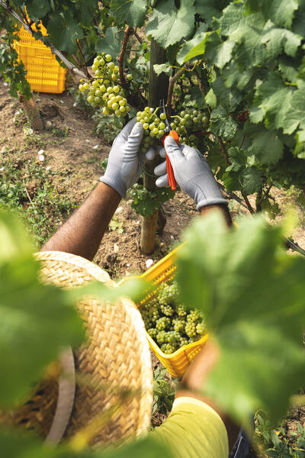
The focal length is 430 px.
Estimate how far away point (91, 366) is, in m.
0.566
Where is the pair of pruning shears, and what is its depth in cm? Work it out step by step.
Location: (176, 140)
Edges: (163, 98), (173, 190)
Span in the image = √((173 - 163)² + (190 - 98)²) = 93 px
Real span ≈ 20.2 cm
Depth = focal length · real span / span in the image = 430 · 20.2 / 93 = 93.4 cm
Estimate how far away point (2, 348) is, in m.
0.333
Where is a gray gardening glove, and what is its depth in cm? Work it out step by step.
Location: (125, 159)
Edges: (117, 191), (135, 118)
Span in the image = √((135 - 117)² + (191 - 118)²) = 75 px
Real span ≈ 16.8 cm
Depth = focal length · real span / span in the image = 430 · 16.8 / 75 = 96.3 cm
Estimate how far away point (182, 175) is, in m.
0.901
